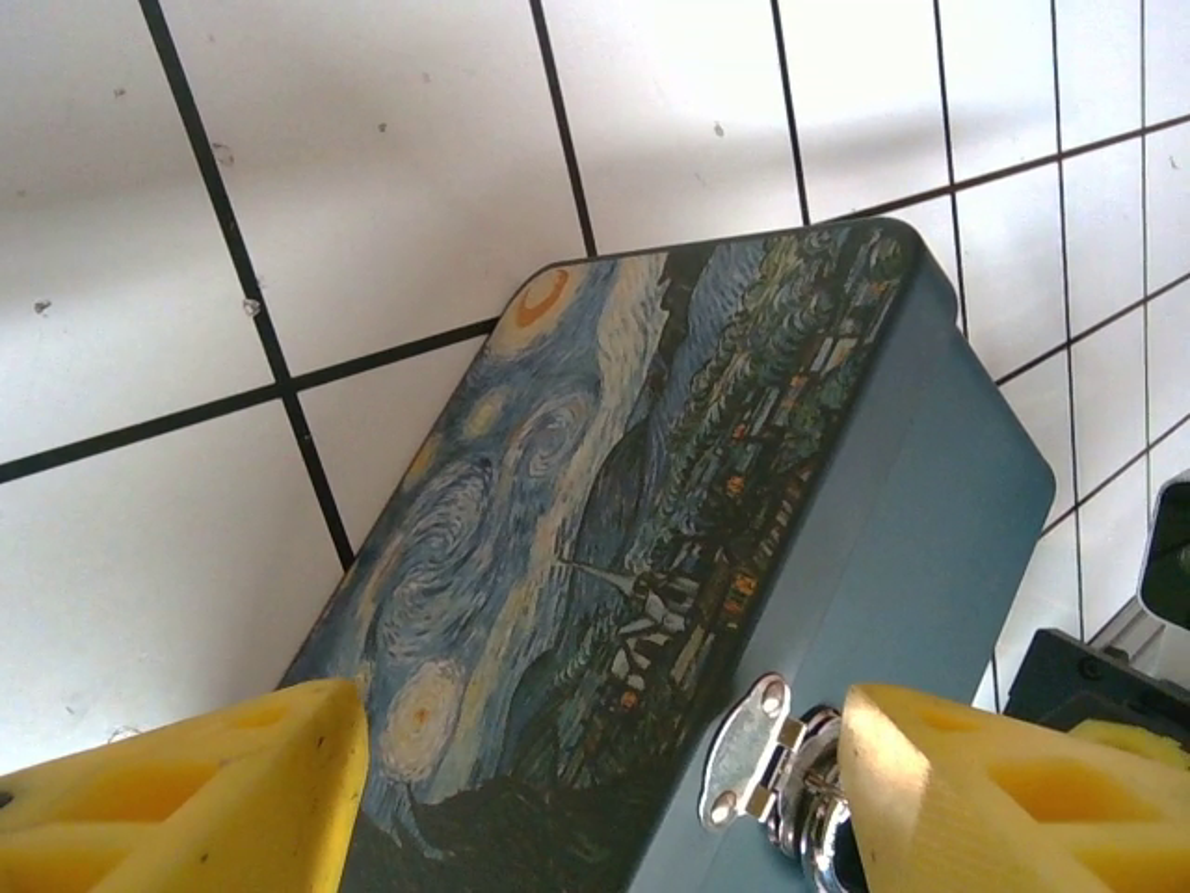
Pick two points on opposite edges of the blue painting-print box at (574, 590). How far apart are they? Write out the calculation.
Real size ≈ 17.4 cm
Edge pixels: (315, 629), (1042, 522)
Size in the image = √((1042 − 315)² + (629 − 522)²) = 735 px
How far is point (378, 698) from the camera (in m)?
0.154
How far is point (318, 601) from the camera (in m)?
0.196
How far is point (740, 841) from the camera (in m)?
0.104
